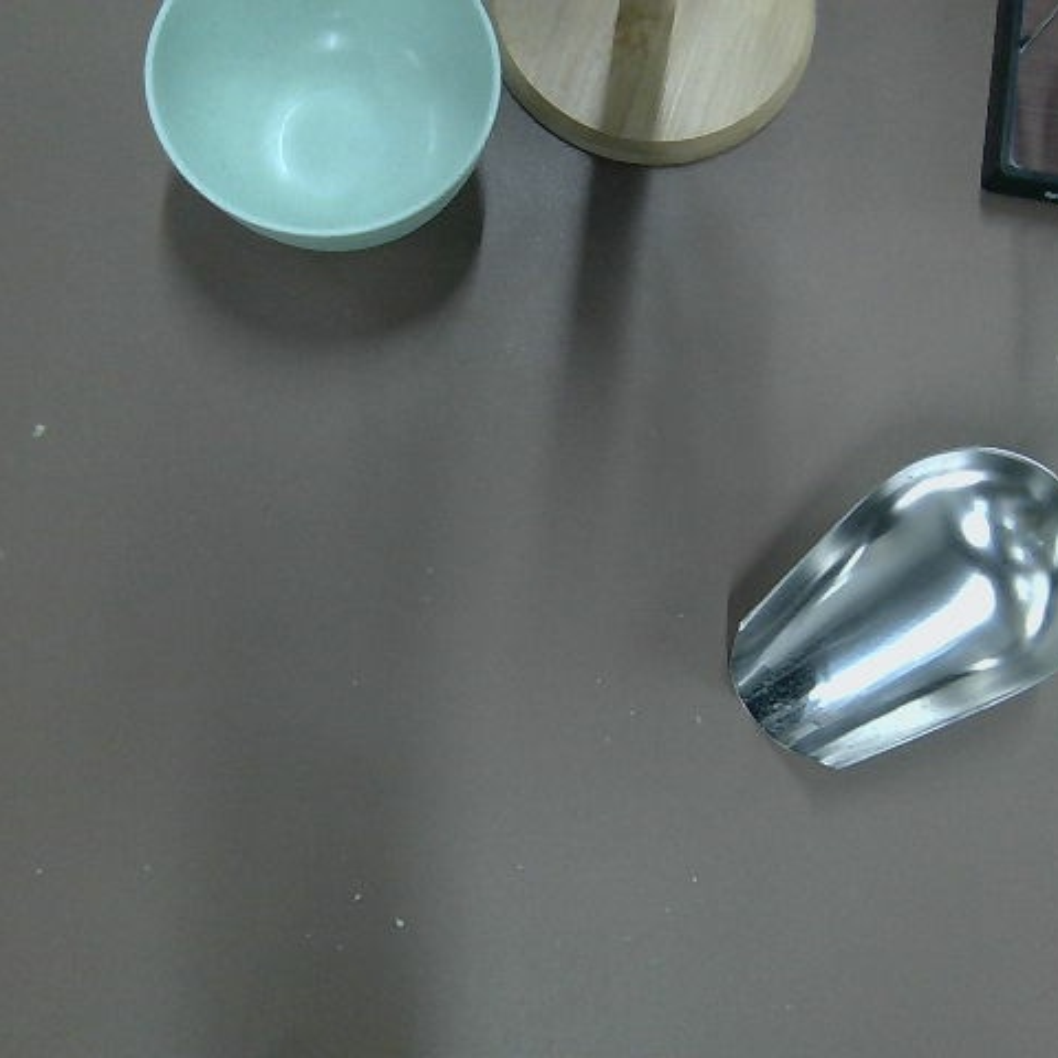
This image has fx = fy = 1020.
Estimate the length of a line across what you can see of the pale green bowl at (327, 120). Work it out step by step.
Actual size ≈ 12.6 cm
Edges: (155, 124), (492, 124)
Size in the image = 492 - 155 = 337 px
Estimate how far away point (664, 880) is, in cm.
40.8
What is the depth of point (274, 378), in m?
0.427
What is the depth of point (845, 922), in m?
0.410
